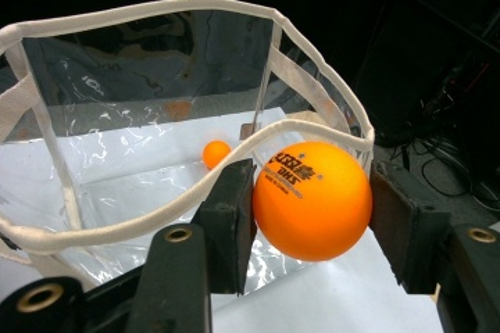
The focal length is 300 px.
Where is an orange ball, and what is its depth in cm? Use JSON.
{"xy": [217, 149], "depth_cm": 40.4}
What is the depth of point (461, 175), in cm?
162.0
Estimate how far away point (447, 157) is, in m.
1.709
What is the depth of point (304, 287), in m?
0.339
